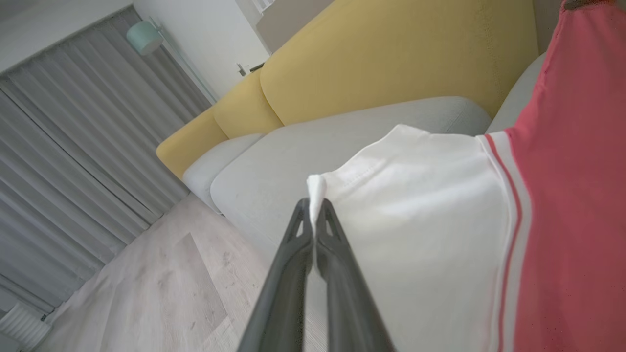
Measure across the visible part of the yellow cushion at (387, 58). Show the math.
Actual span ≈ 105.9 cm
Edges: (265, 64), (537, 52)
Span in pixels = √((537 - 265)² + (64 - 52)²) = 272 px
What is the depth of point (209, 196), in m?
1.396
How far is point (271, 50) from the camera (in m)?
1.525
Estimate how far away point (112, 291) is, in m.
1.841
